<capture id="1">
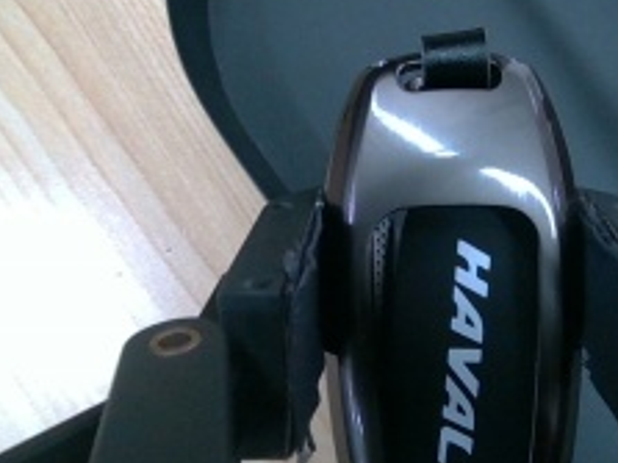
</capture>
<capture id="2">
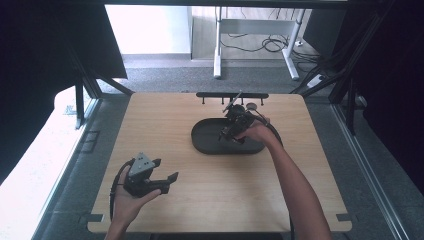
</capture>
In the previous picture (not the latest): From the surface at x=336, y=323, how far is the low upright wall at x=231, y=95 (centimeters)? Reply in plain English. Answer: The distance separating the surface at x=336, y=323 and the low upright wall at x=231, y=95 is roughly 12.6 centimeters.
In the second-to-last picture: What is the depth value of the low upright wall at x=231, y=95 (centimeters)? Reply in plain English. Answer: Seen from the camera, the low upright wall at x=231, y=95 lies at a depth of 19.9 centimeters.
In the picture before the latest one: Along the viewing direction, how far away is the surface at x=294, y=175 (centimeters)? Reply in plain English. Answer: Relative to the camera, the surface at x=294, y=175 sits at a depth of 19.4 centimeters.
